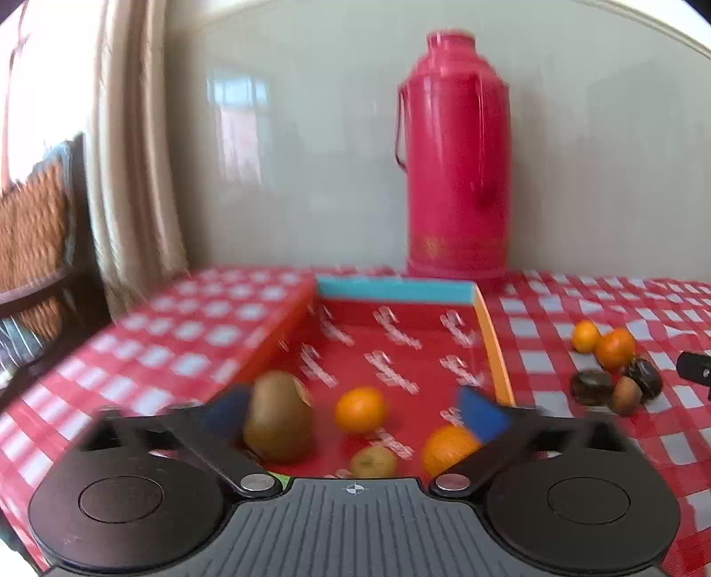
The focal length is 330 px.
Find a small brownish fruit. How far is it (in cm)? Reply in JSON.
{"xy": [372, 462], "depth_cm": 17.0}
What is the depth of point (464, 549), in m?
0.042
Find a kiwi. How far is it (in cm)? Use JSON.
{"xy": [279, 421], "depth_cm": 17.8}
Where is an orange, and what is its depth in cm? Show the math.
Location: (361, 409)
Endpoints: (333, 411), (387, 411)
Span in pixels = 387 - 333 = 54 px
True span ~ 3.5 cm
Distance = focal length * true span / span in pixels = 330 * 3.5 / 54 = 21.4 cm
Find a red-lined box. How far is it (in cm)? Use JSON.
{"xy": [400, 291], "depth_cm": 33.1}
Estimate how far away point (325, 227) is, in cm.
57.7
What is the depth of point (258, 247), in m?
0.623
